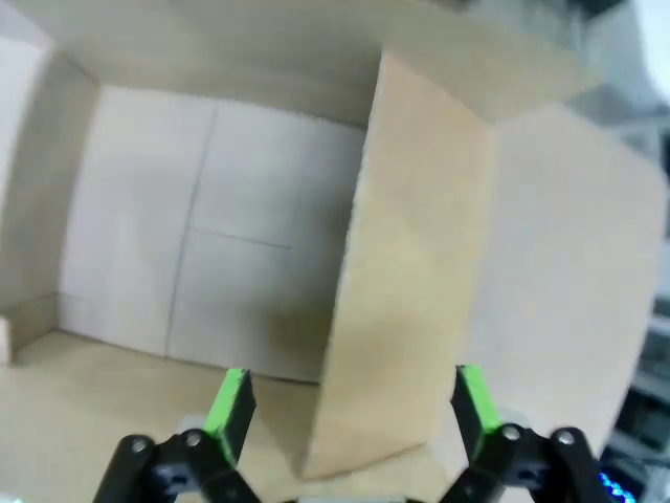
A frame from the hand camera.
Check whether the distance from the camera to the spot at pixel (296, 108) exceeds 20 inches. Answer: No
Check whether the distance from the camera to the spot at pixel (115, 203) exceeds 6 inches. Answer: Yes
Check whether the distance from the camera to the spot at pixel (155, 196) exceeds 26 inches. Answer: No
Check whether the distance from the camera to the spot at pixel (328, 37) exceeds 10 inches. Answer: No
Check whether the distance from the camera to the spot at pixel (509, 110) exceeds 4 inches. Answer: Yes
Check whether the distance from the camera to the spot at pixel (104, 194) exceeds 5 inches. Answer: Yes
